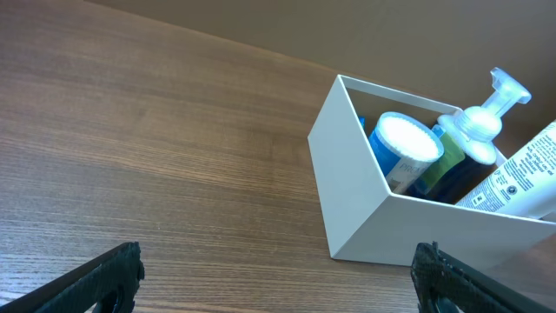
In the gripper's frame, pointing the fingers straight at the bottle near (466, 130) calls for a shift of 208mm right and 38mm down.
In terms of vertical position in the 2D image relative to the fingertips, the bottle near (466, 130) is further up.
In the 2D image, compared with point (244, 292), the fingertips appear higher.
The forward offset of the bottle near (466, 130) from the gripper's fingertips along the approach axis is 220mm.
